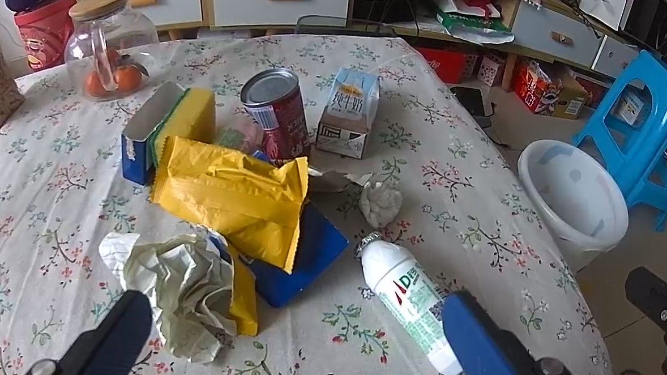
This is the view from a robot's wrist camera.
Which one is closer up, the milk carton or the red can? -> The red can.
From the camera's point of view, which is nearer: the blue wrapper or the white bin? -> The blue wrapper.
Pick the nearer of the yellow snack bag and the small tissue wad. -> The yellow snack bag.
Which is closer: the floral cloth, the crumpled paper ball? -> The crumpled paper ball.
